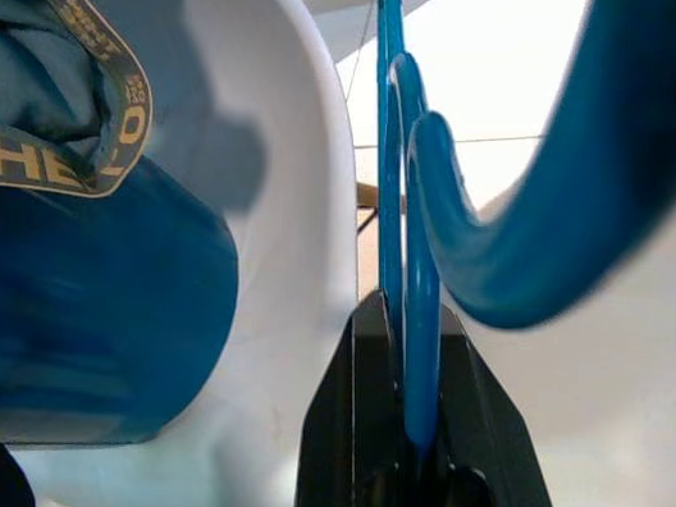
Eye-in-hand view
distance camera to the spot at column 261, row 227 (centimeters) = 43.7
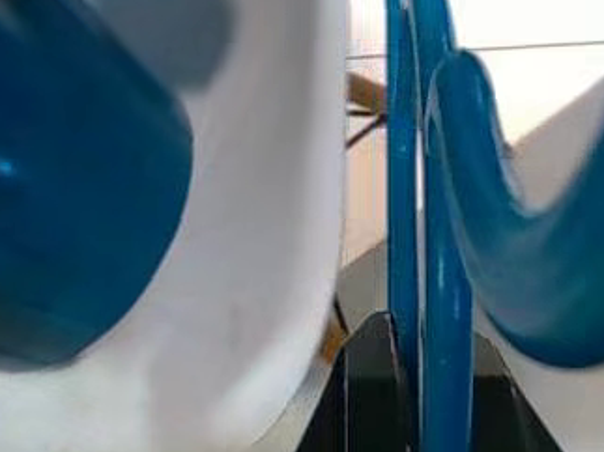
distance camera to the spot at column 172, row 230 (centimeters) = 47.0
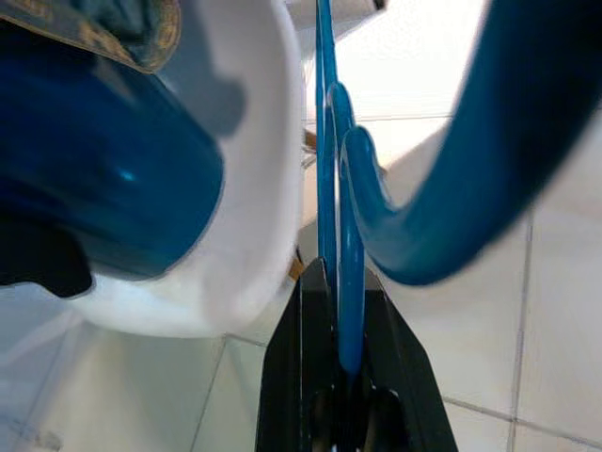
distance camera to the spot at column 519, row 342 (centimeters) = 61.4
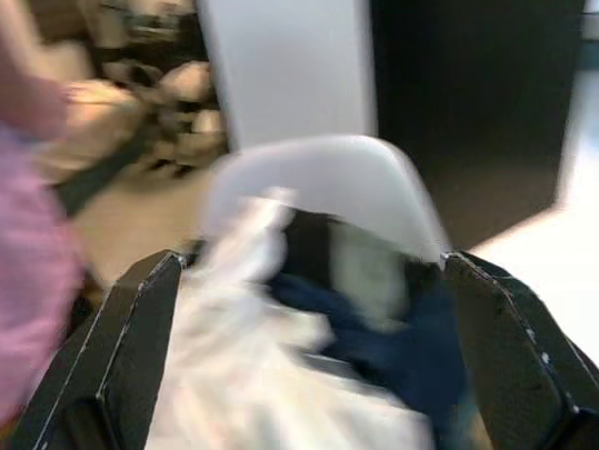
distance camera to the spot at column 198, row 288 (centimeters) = 35.9
